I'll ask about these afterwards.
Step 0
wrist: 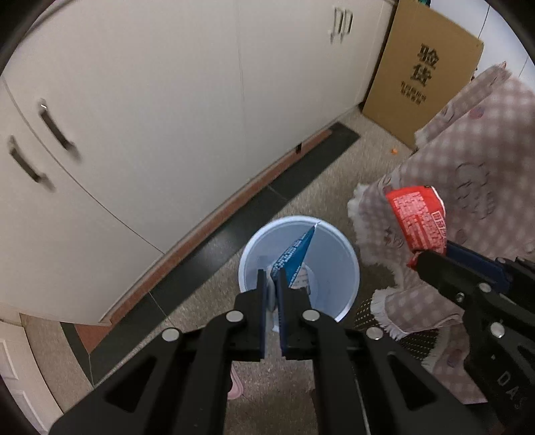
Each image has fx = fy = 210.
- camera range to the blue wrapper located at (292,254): 0.150 meters
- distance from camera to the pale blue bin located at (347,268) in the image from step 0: 0.416 meters
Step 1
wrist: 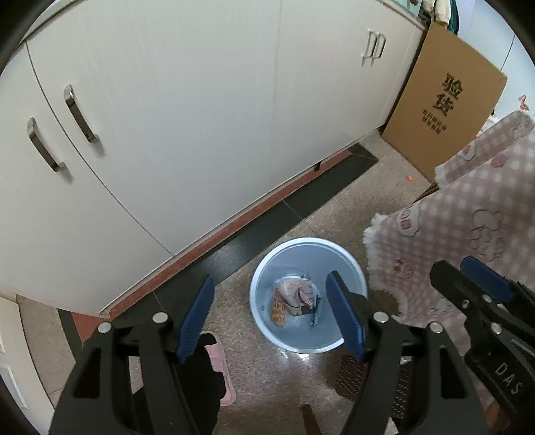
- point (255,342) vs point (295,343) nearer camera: point (295,343)
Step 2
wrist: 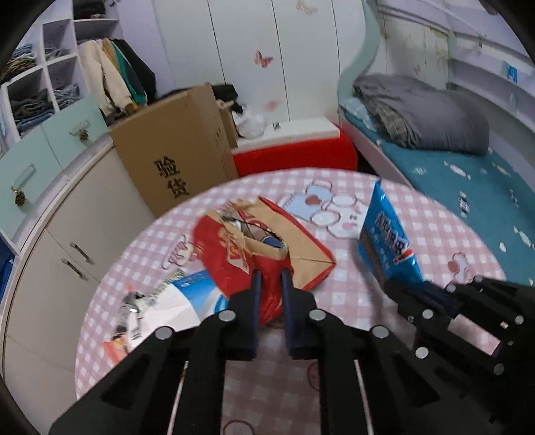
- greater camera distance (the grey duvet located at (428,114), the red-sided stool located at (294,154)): the red-sided stool
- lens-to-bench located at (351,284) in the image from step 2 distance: 0.176 meters
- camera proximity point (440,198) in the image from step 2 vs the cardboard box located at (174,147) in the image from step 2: point (440,198) in the image from step 2
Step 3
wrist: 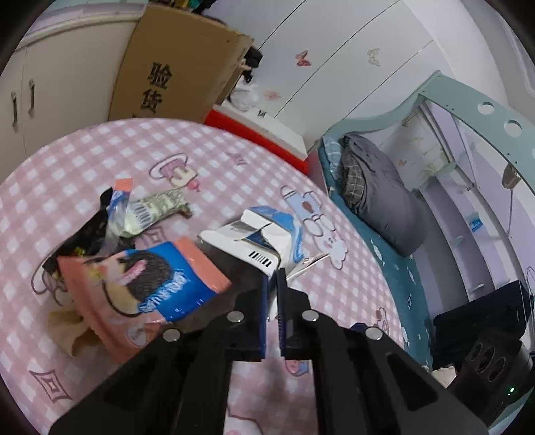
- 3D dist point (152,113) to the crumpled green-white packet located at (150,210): 0.824 meters
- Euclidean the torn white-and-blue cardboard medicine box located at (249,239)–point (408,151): 1.898 meters
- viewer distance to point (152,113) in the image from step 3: 0.675 meters
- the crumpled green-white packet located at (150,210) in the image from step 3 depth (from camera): 0.126 meters
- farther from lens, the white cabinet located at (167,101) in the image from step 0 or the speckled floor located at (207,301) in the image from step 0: the speckled floor
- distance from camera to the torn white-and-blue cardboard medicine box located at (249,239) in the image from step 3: 0.136 meters
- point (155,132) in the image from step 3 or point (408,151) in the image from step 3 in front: point (155,132) in the image from step 3
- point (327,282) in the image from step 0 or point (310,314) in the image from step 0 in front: point (310,314) in the image from step 0
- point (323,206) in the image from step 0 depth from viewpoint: 0.749 meters
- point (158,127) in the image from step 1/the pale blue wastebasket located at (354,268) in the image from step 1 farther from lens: the pale blue wastebasket located at (354,268) in the image from step 1
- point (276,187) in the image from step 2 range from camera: 0.297 meters
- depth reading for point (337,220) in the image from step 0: 0.725 meters
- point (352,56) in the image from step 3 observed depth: 0.945 meters
